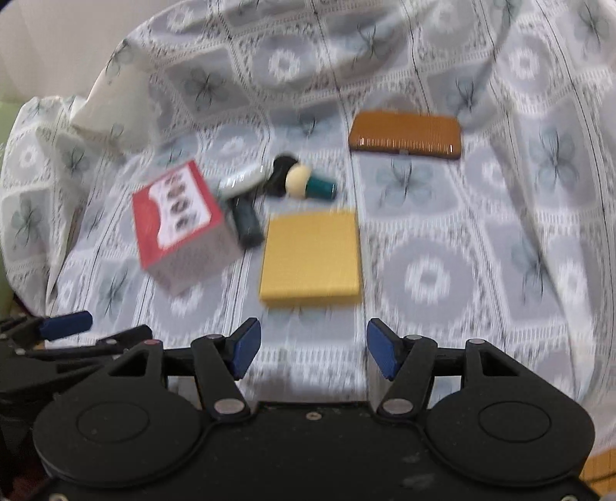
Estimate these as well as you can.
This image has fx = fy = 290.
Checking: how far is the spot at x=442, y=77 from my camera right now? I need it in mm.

307 mm

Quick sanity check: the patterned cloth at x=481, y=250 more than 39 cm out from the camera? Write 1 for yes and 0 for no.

0

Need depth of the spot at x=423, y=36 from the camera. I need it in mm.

274 mm

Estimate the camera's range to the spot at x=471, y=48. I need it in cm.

26.7 cm

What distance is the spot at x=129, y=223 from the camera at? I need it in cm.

37.8 cm

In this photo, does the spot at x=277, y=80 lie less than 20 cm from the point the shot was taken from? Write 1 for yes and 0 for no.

0

